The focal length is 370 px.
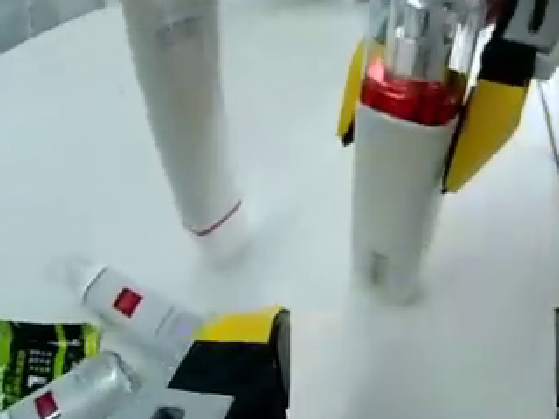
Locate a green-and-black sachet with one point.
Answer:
[6,362]

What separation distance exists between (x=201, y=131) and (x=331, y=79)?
0.966ft

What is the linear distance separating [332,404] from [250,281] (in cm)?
8.8

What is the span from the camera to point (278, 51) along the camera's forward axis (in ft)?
1.659

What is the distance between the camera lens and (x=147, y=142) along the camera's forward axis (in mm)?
346

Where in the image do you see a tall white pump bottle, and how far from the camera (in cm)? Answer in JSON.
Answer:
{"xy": [400, 168], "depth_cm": 13.7}

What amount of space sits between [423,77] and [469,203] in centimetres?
17.3

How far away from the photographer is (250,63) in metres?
0.475

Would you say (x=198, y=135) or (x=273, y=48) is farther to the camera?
(x=273, y=48)

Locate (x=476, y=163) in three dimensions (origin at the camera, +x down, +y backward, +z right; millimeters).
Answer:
(-17, -128, 75)

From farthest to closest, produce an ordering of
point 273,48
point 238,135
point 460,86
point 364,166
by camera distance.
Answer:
point 273,48 > point 238,135 > point 364,166 > point 460,86

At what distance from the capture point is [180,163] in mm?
178

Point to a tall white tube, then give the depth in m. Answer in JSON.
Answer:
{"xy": [180, 82], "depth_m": 0.154}

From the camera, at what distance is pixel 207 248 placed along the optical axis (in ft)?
0.730

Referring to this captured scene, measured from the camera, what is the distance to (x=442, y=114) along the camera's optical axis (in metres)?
0.120

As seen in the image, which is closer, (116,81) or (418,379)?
(418,379)

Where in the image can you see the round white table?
[6, 161]

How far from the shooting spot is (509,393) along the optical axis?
0.485 feet

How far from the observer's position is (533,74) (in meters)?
0.118

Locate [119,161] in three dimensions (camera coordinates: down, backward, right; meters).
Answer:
(-0.037, -0.324, -0.154)

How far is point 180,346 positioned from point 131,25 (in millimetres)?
139
